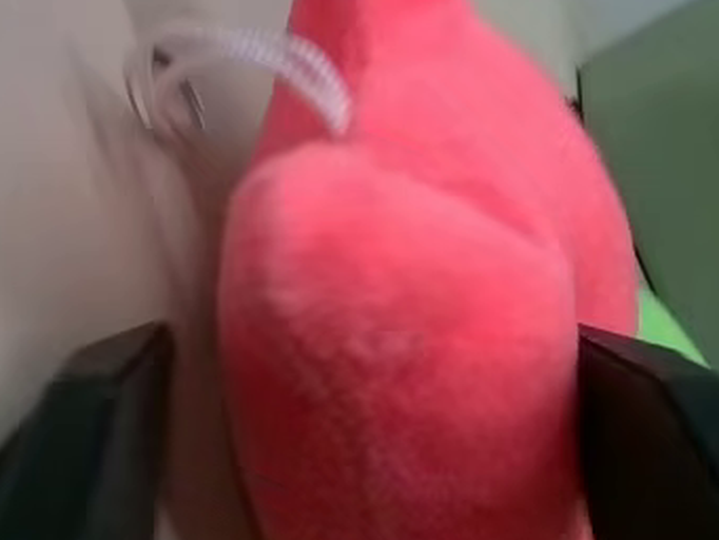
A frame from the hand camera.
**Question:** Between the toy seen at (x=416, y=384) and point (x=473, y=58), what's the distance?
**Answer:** Looks like 5.6 cm.

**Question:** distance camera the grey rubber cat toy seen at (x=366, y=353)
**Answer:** I can't tell, because I don't see any grey rubber cat toy.

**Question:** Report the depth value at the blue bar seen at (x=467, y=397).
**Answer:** This photo doesn't show any blue bar.

